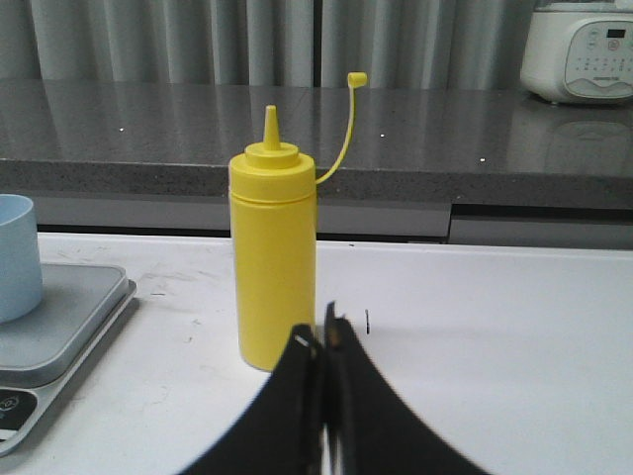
<question>Distance to the spot at pixel [175, 145] exceeds distance to the spot at pixel [496, 375] by how much in cm?</question>
<answer>25.4</answer>
<question>Please determine how far apart the spot at pixel [51, 401] and the spot at pixel [191, 34] are. In cm, please.</question>
<answer>98.5</answer>
<question>So how far away from us is the spot at pixel [191, 34] in this picture in cm?</question>
<answer>113.2</answer>
<question>How far away does the spot at pixel [51, 401] sit from the point where this was shot in cm?</question>
<answer>32.9</answer>
<question>Can you tell how far the spot at pixel [120, 42] is from the camera in cm?</question>
<answer>113.5</answer>
